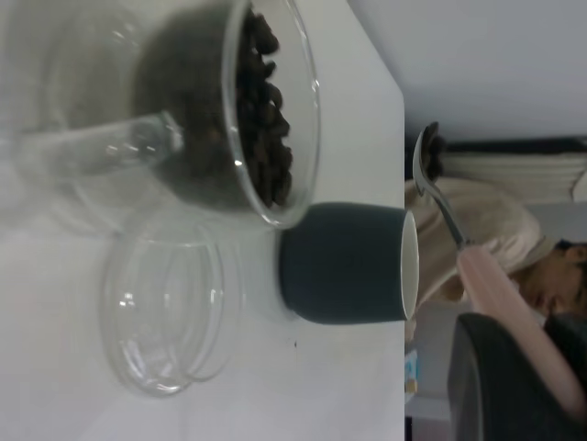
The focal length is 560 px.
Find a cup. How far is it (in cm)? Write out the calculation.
Pixel: (349, 262)
Opposite edges: (348, 203), (348, 323)
Size in the image = 323 − 203 = 120 px
Physical size ≈ 8.6 cm
Depth = focal length × physical size ÷ size in the image = 560 × 8.6 ÷ 120 = 40.1 cm
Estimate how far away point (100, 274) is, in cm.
22.9
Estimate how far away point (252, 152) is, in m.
0.21
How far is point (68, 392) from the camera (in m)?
0.21
